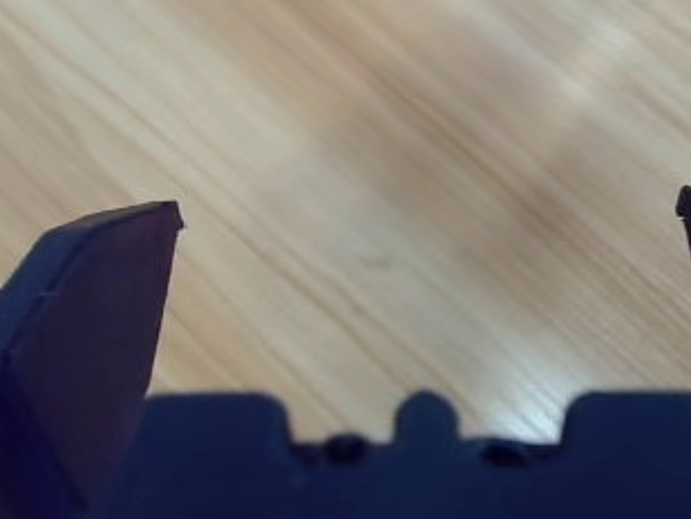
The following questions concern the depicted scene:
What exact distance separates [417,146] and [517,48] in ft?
0.190

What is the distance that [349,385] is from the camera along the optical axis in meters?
0.263

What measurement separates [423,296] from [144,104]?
0.467ft

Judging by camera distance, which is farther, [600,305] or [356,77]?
[356,77]

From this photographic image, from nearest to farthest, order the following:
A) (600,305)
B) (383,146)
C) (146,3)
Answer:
(600,305), (383,146), (146,3)

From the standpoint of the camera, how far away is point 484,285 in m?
0.257

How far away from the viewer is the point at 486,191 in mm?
260

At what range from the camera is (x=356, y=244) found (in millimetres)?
267

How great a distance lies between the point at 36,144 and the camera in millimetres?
295

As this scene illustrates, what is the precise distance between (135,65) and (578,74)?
0.607 feet

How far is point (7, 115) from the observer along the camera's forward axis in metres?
0.298

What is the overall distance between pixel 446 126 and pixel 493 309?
0.076 meters

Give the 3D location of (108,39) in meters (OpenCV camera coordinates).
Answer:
(-0.100, -0.094, 0.294)

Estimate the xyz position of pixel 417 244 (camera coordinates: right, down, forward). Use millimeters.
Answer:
(29, -6, 263)

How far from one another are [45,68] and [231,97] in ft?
0.271

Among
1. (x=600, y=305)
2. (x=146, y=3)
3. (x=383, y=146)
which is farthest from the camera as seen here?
(x=146, y=3)

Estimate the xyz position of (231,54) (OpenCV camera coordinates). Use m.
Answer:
(-0.047, -0.086, 0.284)

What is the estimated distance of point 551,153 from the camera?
25.7 cm

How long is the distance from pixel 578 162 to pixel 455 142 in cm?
5.0

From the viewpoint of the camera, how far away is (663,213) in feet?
0.811

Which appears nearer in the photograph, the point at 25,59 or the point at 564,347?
the point at 564,347

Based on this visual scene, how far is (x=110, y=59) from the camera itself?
0.960ft

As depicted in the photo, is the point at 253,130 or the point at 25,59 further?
the point at 25,59
